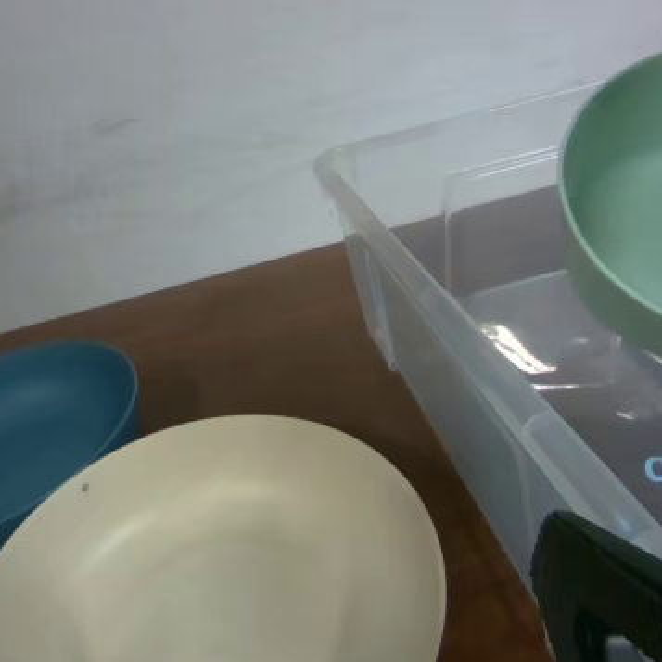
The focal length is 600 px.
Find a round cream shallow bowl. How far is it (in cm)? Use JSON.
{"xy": [234, 547], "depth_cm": 31.2}
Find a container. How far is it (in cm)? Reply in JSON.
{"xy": [629, 438], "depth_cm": 31.4}
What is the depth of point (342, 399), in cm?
40.6
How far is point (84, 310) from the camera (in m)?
0.622
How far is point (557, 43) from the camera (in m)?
0.565
